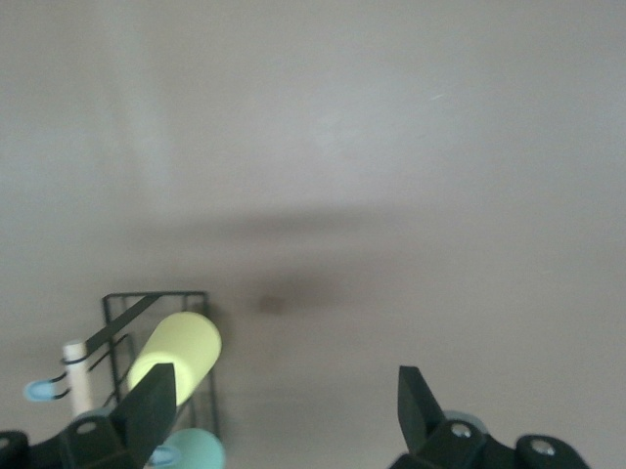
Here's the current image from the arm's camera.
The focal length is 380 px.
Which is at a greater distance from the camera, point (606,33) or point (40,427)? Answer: point (40,427)
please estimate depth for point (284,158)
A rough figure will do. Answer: about 18 in
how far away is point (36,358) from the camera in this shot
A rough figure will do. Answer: about 20 in
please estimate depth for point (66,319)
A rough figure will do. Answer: about 19 in
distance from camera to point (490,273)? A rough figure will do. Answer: about 19 in
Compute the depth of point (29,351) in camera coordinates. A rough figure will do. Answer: about 20 in
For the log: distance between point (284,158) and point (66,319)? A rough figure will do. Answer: about 14 in
